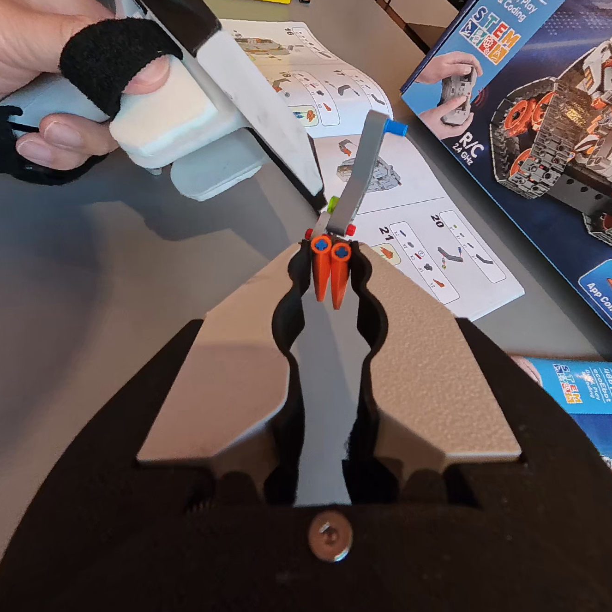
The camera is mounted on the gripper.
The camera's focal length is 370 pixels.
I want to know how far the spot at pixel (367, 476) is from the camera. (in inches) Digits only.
7.1

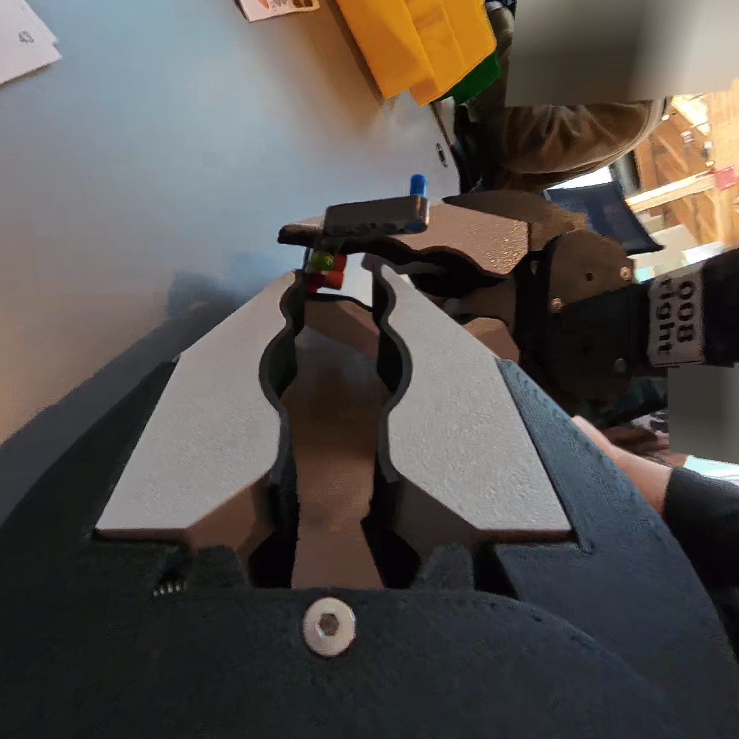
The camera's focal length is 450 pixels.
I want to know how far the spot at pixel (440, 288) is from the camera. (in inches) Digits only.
8.3

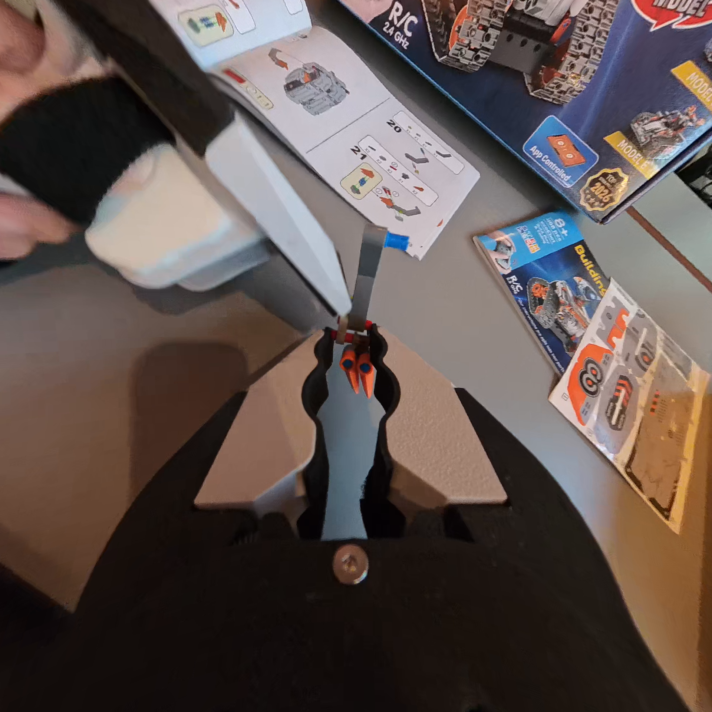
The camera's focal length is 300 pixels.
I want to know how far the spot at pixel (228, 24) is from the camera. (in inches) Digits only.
7.8

